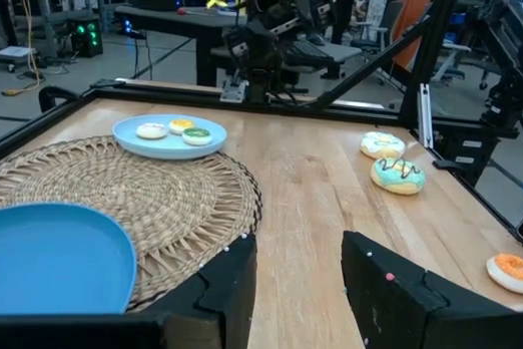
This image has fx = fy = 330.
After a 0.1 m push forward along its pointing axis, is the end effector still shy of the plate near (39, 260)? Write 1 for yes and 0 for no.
1
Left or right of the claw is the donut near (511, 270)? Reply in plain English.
The donut near (511, 270)? right.
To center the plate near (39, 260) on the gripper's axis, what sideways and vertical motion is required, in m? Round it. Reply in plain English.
Move the gripper 0.21 m left and 0.11 m down.
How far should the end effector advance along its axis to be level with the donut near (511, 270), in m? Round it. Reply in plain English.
The donut near (511, 270) is 0.19 m ahead.
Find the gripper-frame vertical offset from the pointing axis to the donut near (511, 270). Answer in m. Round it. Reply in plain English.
The up/down move of the end effector in its own frame that lines it up with the donut near (511, 270) is 0.15 m down.
